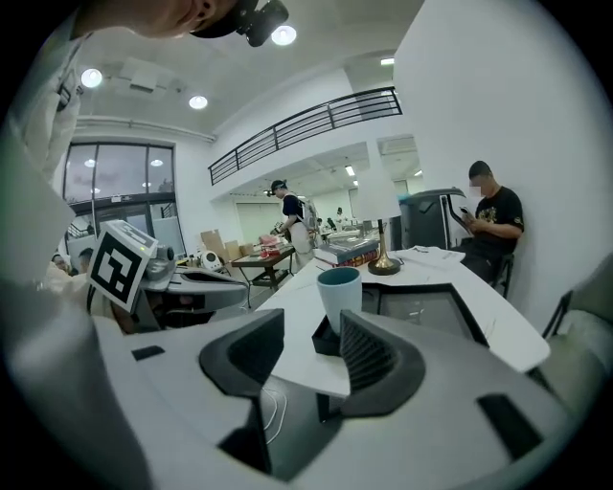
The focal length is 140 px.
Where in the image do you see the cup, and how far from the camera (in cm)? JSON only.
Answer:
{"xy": [340, 295], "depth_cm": 21.4}

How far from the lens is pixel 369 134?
2.306 meters

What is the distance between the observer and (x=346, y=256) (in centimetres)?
57.8

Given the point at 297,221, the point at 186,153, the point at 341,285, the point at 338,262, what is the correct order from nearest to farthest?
the point at 341,285 < the point at 338,262 < the point at 297,221 < the point at 186,153

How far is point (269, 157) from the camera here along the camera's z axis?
10.943 feet

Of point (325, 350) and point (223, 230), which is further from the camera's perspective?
point (223, 230)

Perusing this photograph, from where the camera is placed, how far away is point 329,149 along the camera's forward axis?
2726 mm

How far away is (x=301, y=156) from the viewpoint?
9.886 feet

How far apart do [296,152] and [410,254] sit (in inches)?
131.00

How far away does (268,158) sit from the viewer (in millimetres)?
3354

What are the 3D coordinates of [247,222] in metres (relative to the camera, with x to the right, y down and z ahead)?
(-2.647, -0.854, 5.972)

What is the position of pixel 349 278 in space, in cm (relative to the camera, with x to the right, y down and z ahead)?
(7.8, 7.1, 26.9)

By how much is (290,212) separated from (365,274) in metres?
1.277

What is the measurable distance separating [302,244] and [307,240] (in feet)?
0.270

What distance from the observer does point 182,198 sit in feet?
12.124

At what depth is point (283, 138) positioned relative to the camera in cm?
316.6

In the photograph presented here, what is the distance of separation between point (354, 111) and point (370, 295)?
3683mm

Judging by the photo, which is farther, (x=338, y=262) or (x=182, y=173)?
(x=182, y=173)
